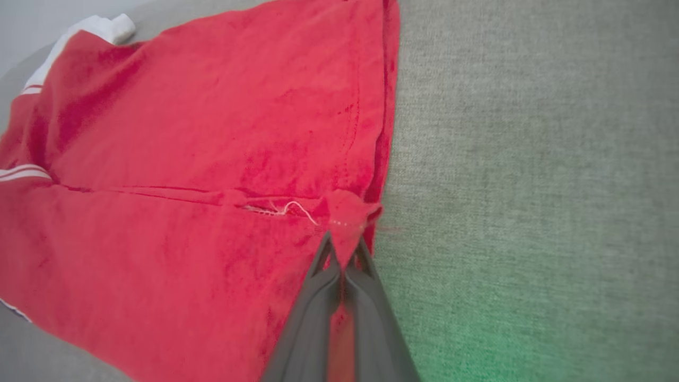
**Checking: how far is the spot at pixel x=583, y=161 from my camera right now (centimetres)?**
Approx. 9.9 centimetres.

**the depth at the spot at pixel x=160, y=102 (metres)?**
Approx. 0.178 metres.

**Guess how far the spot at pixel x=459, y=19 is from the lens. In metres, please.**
Approx. 0.136 metres.

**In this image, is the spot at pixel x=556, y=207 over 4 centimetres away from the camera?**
Yes.

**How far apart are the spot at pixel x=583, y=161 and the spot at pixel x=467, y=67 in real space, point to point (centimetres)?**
Approx. 6.4 centimetres.

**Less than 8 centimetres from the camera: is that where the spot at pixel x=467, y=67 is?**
No.

